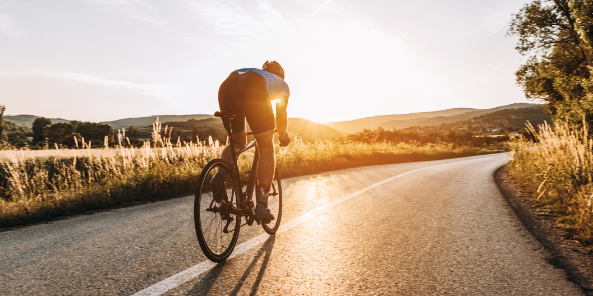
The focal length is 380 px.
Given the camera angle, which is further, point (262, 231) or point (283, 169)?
point (283, 169)

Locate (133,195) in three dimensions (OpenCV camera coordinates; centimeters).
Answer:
(-277, 81, 650)

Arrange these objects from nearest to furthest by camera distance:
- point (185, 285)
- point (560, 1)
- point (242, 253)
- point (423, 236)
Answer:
point (185, 285) < point (242, 253) < point (423, 236) < point (560, 1)

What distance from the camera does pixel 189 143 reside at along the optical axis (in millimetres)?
9713

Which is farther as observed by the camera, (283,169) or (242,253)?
(283,169)

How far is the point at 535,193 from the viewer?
6.78 m

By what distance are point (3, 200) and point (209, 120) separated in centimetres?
3704

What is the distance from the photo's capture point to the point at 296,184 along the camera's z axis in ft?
26.7

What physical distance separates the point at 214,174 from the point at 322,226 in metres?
1.59

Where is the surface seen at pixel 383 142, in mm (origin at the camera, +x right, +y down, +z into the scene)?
(5685, -393, 24948)

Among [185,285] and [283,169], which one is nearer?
[185,285]

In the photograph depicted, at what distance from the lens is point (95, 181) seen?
7.56 meters

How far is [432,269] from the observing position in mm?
2998

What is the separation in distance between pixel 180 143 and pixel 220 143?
177 cm

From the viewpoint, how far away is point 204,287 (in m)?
2.56

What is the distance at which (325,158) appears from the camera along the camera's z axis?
13.5 meters

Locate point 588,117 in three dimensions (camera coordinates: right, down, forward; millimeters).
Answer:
(6045, -636, 7872)

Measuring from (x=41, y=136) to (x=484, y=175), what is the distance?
133 feet

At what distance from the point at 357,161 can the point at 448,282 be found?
42.3 feet

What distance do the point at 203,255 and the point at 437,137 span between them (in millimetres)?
37355

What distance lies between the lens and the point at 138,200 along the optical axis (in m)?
6.45

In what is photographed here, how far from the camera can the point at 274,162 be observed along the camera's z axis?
145 inches

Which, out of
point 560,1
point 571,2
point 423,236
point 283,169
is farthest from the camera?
point 560,1
